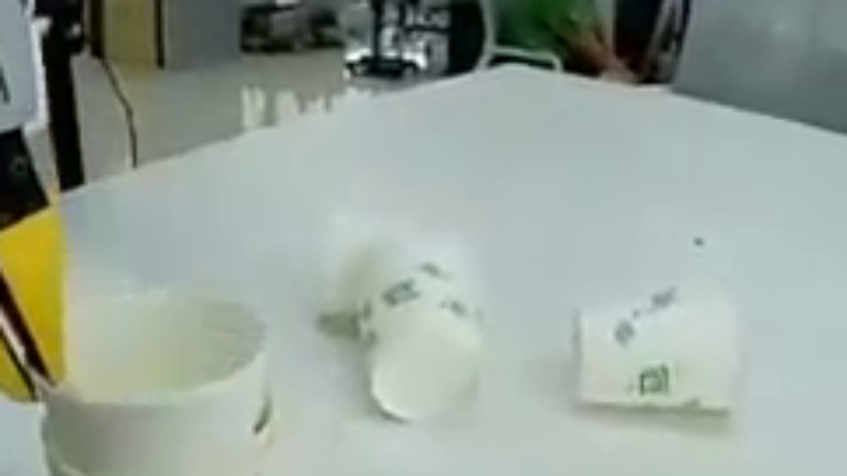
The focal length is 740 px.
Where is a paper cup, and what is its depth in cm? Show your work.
Location: (663, 351)
Opposite edges: (658, 295), (658, 407)
Apparent span = 407 − 295 = 112 px
Actual span ≈ 5.6 cm
Depth = focal length × actual span / apparent span = 740 × 5.6 / 112 = 37.0 cm
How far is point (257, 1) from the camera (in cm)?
501.3
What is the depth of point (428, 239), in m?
0.413
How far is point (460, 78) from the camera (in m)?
1.158
